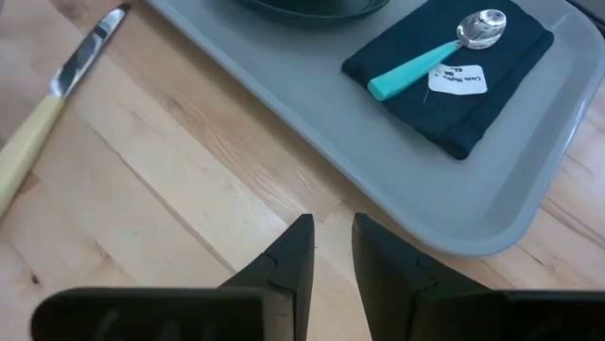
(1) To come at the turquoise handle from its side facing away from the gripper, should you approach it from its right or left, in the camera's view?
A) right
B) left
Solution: A
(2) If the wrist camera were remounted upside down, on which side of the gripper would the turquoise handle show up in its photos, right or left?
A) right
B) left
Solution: B
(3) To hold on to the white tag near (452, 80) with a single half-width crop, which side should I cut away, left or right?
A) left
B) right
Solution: A
